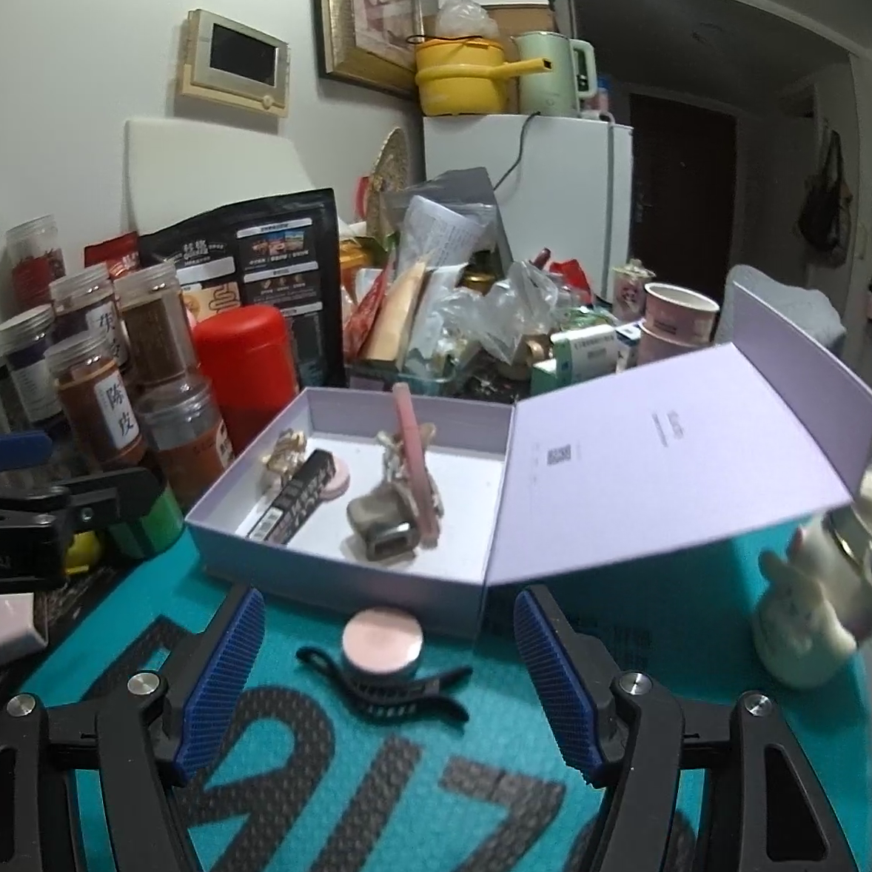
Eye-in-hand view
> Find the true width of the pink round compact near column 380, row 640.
5.0 centimeters.
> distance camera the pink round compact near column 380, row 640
26.9 centimeters.
